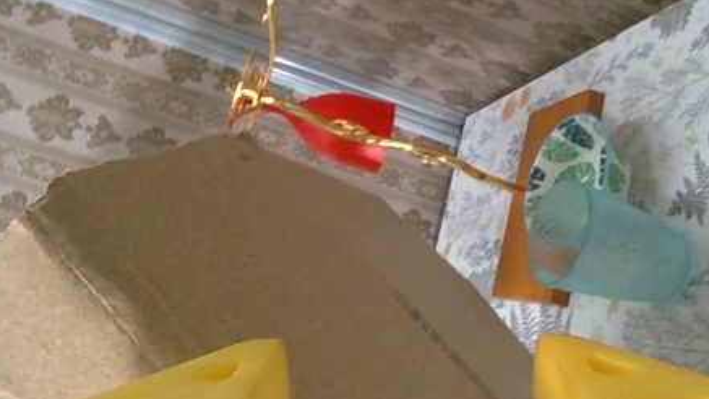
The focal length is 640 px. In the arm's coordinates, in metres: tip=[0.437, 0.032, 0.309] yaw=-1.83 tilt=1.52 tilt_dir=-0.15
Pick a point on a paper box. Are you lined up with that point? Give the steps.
Paper box: at (86, 318)
Spot straight below the gripper: right of the picture
Offset right in the picture ≈ -0.032 m
Offset up in the picture ≈ 0.016 m
Picture right, in the arm's axes = (cos(yaw), sin(yaw)) = (cos(-1.83), sin(-1.83)) = (-0.256, -0.967)
Picture up, in the arm's axes = (-sin(yaw), cos(yaw)) = (0.967, -0.256)
Move = offset right * picture right + offset up * picture up = -0.032 * (-0.256, -0.967) + 0.016 * (0.967, -0.256) = (0.024, 0.027) m
Target = tip + move = (0.437, 0.032) + (0.024, 0.027) = (0.461, 0.059) m
Length of the move = sqrt(0.024^2 + 0.027^2) = 0.036 m
Lined up (within 0.02 m)? 0.036 >= 0.02, so no
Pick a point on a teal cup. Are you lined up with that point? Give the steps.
Teal cup: at (596, 245)
Spot straight below the gripper: right of the picture
Offset right in the picture ≈ -0.133 m
Offset up in the picture ≈ 0.247 m
Picture right, in the arm's axes = (cos(yaw), sin(yaw)) = (cos(-1.83), sin(-1.83)) = (-0.256, -0.967)
Picture up, in the arm's axes = (-sin(yaw), cos(yaw)) = (0.967, -0.256)
Move = offset right * picture right + offset up * picture up = -0.133 * (-0.256, -0.967) + 0.247 * (0.967, -0.256) = (0.273, 0.065) m
Target = tip + move = (0.437, 0.032) + (0.273, 0.065) = (0.710, 0.097) m
Length of the move = sqrt(0.273^2 + 0.065^2) = 0.281 m
Lined up (within 0.02 m)? 0.281 >= 0.02, so no
